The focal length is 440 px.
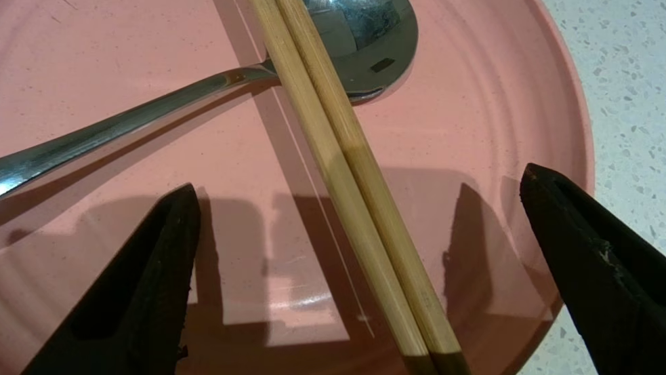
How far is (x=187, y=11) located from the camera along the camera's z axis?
0.148 m

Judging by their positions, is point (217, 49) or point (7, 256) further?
point (217, 49)

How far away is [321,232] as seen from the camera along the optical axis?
0.132 meters

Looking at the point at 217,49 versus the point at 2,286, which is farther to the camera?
the point at 217,49

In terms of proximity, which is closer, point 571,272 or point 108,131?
point 571,272

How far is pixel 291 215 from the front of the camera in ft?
0.433

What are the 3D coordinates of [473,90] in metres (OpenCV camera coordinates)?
(0.048, -0.033, 0.151)

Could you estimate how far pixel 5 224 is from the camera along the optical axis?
0.378 feet

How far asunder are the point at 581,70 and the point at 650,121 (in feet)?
0.117

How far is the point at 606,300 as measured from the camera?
7.3cm

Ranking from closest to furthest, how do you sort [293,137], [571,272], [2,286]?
[571,272] < [2,286] < [293,137]

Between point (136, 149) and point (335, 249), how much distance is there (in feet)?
0.212

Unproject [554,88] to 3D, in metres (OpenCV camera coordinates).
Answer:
(0.072, -0.032, 0.144)

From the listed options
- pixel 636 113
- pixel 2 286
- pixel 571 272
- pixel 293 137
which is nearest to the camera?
pixel 571 272

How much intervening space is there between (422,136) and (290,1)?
2.27 inches

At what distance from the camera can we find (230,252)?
0.125 metres

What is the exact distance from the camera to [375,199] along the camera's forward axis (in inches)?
4.33

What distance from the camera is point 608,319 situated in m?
0.073

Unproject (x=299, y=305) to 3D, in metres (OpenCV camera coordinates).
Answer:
(-0.010, 0.034, 0.123)

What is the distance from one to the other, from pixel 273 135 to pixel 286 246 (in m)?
0.035

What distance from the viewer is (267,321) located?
12.1 centimetres

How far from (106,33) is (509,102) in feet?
0.428

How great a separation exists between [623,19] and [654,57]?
22 mm
